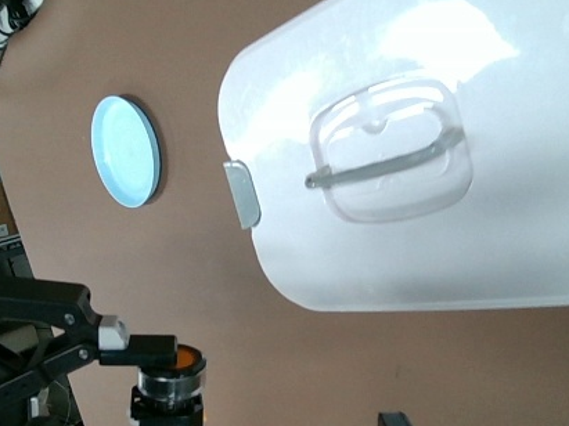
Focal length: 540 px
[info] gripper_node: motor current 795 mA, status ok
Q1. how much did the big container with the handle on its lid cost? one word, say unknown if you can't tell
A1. unknown

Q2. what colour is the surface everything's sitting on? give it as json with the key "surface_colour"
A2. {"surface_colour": "brown"}

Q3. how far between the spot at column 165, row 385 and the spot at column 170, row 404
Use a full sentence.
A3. The spot at column 165, row 385 and the spot at column 170, row 404 are 1.3cm apart.

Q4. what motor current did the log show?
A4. 795 mA

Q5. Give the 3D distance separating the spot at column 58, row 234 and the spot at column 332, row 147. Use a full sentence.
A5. Going straight from the spot at column 58, row 234 to the spot at column 332, row 147 covers 95.0cm.

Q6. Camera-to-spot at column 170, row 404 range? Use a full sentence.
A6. Looking through the camera, the spot at column 170, row 404 is about 29.0cm away.

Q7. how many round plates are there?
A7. there's one round plate.

